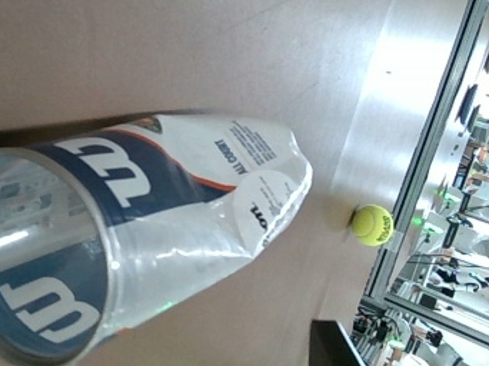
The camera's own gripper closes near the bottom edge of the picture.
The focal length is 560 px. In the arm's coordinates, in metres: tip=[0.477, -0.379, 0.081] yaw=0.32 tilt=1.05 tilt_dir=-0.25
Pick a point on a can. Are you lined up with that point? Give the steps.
Can: at (126, 229)
Going straight down, the gripper lands at: (96, 322)
Gap right in the image: about 0.025 m
Gap up in the image: about 0.017 m
Image right, in the arm's axes = (cos(yaw), sin(yaw)) = (cos(0.32), sin(0.32)) = (0.949, 0.315)
Image up, in the arm's axes = (-sin(yaw), cos(yaw)) = (-0.315, 0.949)
Move = gap right * image right + gap up * image up = 0.025 * (0.949, 0.315) + 0.017 * (-0.315, 0.949) = (0.018, 0.024) m
Target = tip + move = (0.477, -0.379) + (0.018, 0.024) = (0.495, -0.355) m
Distance to move = sqrt(0.018^2 + 0.024^2) = 0.030 m
Lined up (within 0.02 m)? 0.030 >= 0.02, so no
